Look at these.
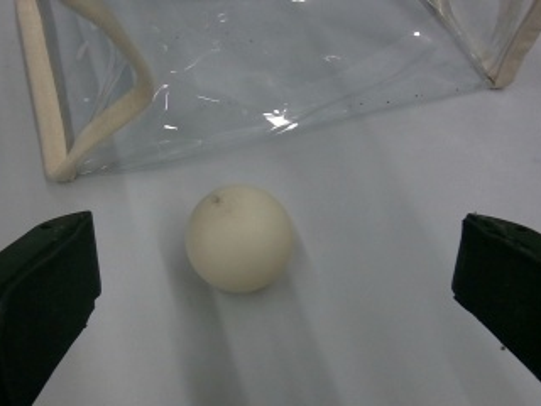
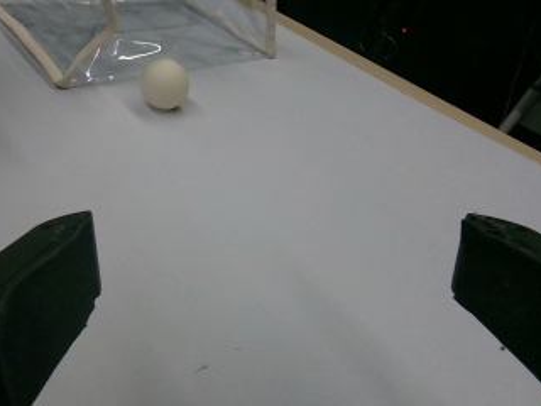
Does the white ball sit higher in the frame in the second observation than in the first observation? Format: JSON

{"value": "yes"}

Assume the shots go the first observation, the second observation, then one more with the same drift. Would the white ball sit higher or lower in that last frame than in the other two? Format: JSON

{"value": "higher"}

